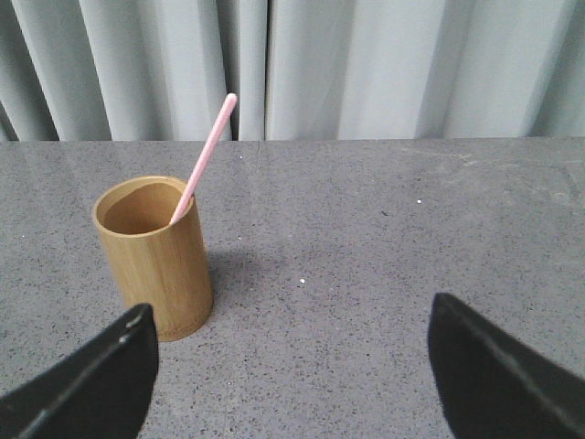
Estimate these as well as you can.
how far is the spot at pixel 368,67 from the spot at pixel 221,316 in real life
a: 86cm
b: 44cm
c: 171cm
b
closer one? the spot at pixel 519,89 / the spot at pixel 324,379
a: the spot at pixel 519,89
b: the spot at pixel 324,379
b
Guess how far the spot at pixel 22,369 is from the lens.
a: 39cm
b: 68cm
a
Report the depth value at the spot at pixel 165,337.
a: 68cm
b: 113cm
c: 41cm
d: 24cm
c
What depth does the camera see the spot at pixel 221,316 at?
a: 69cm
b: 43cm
b
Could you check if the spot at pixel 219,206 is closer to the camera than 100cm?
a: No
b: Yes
b
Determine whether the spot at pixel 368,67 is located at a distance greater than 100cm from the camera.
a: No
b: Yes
a
